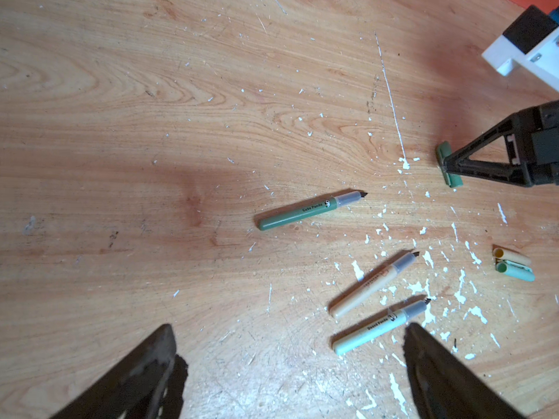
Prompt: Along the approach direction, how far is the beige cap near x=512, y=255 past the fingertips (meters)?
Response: 0.180 meters along the approach axis.

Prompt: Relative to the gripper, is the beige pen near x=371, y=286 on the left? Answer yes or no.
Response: no

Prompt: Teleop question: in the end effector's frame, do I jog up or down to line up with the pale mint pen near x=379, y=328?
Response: It's down.

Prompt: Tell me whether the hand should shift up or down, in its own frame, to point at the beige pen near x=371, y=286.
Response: In the tool frame, the vertical direction toward the beige pen near x=371, y=286 is down.

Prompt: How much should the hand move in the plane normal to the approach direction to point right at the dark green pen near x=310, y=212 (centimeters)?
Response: Move 2.4 centimeters right and 2.2 centimeters down.

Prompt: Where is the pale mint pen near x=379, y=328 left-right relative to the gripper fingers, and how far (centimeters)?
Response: It comes to 8.8 centimeters right.

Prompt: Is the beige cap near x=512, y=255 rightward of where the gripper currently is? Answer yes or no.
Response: yes

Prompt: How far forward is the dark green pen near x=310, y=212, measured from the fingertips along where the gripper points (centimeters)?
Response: Around 13.5 centimeters to go.

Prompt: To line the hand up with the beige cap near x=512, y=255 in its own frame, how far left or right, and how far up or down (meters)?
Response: It's 0.295 meters right and 0.110 meters down in the gripper's frame.

